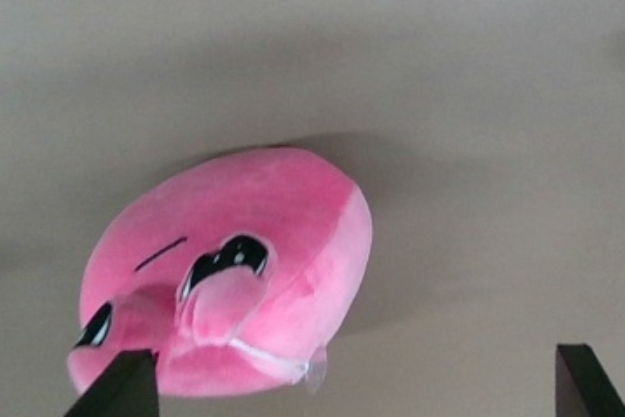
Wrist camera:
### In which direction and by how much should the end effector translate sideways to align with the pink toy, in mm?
Lining my fingers up with the pink toy takes a sideways move of 68 mm to the left.

